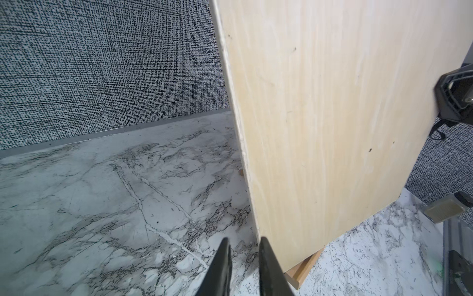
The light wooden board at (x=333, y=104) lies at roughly 0.13 m from the camera.
